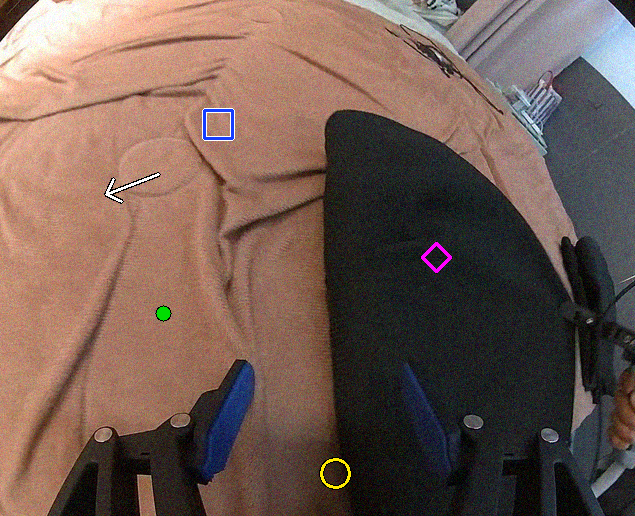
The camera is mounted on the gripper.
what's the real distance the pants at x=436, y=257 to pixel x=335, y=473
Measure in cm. 12.9 cm.
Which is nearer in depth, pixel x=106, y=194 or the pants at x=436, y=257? Pixel x=106, y=194.
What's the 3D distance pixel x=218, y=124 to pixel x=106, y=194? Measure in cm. 8.7 cm.
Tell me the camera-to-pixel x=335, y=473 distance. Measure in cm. 10.3 cm.
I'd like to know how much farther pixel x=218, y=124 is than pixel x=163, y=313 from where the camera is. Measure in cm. 6.0 cm.
